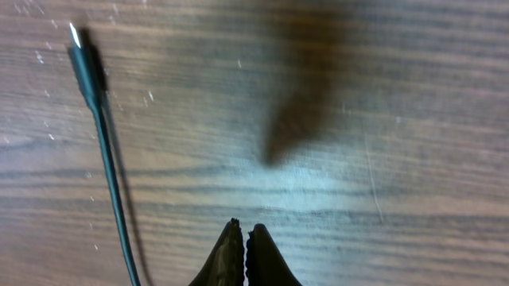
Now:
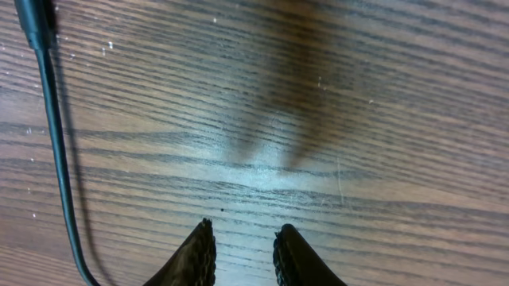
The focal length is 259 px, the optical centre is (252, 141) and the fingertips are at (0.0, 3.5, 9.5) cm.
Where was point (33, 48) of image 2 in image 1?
[90, 108]
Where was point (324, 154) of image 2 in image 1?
[357, 175]
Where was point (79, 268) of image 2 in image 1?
[133, 283]
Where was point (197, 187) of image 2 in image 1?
[237, 215]
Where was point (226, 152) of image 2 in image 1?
[261, 180]
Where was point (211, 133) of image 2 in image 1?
[246, 165]
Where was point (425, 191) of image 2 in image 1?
[470, 203]
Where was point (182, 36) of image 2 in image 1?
[212, 83]
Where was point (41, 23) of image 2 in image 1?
[95, 87]
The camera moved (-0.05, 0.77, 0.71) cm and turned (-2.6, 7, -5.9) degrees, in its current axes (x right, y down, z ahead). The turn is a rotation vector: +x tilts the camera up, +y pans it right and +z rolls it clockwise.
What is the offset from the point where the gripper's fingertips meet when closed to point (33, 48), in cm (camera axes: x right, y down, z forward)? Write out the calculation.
Match in image 1: (90, 108)
Lens distortion: small
With the camera's turn undone = (90, 108) rotated by (2.6, -7, 5.9) degrees = (46, 72)
Shift in y = 72 − 48 = 24 px
Pixels from centre = 72 − 141 = -69 px
Depth = (focal length × move down − pixels from centre × move ahead) / shift = (259 × 0.77 − (-69) × 0.71) / 24 = (199.43 − (-48.99)) / 24 = 248.42 / 24 = 10.4 cm
Right of the camera = (x − centre x) × depth / focal length = (33 − 252) × 10.4 / 259 = -8.8 cm
Down from the camera = (y − centre y) × depth / focal length = (48 − 141) × 10.4 / 259 = -3.7 cm
Offset = (right, down, depth) − fingertips = (-8.8, -3.7, 10.4) − (0.0, 3.5, 9.5) = (-8.8, -7.2, 0.9) cm
Is that point where the fingertips would close? no
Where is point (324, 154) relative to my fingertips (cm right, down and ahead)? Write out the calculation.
Match in image 1: (357, 175)
Lens distortion: small
With the camera's turn undone = (357, 175) rotated by (2.6, -7, 5.9) degrees = (318, 171)
Shift in y = 171 − 154 = 17 px
Pixels from centre = 171 − 141 = 30 px
Depth = (focal length × move down − pixels from centre × move ahead) / shift = (259 × 0.77 − 30 × 0.71) / 17 = (199.43 − 21.3) / 17 = 178.13 / 17 = 10.5 cm
Right of the camera = (x − centre x) × depth / focal length = (324 − 252) × 10.5 / 259 = 2.9 cm
Down from the camera = (y − centre y) × depth / focal length = (154 − 141) × 10.5 / 259 = 0.5 cm
Offset = (right, down, depth) − fingertips = (2.9, 0.5, 10.5) − (0.0, 3.5, 9.5) = (2.9, -3.0, 1.0) cm
Is that point where the fingertips would close? no
